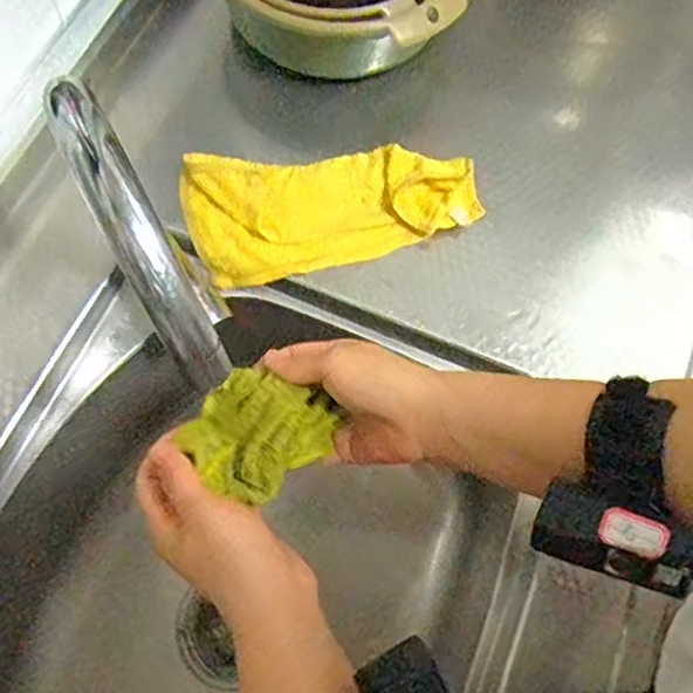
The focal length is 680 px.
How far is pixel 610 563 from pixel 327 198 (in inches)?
14.97

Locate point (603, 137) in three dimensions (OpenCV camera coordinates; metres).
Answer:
(0.307, -0.250, 0.816)

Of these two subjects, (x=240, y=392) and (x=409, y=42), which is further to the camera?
(x=409, y=42)

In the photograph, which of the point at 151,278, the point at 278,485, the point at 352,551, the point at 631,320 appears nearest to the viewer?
the point at 151,278

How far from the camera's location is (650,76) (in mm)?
770

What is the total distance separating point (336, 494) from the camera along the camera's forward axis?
0.65 m

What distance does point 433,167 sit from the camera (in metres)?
0.58

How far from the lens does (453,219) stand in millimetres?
575

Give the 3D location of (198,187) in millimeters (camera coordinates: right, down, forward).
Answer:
(-126, -135, 579)

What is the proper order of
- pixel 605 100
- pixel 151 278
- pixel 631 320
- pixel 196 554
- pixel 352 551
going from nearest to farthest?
pixel 151 278
pixel 196 554
pixel 631 320
pixel 352 551
pixel 605 100

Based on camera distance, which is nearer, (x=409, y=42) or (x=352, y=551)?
(x=409, y=42)

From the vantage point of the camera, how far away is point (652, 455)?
331 millimetres

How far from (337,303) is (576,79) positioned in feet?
1.48

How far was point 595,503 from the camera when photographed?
0.32 metres

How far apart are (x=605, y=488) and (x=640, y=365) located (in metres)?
0.24

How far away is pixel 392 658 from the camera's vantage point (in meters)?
0.33

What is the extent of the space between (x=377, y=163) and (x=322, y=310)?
0.456ft

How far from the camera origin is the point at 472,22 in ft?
2.57

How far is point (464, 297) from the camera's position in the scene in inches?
22.08

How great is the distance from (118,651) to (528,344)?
0.47 metres

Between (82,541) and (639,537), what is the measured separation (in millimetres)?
529

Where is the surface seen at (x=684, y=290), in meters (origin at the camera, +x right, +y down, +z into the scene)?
(0.275, -0.045, 0.555)

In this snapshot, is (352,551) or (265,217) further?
(352,551)
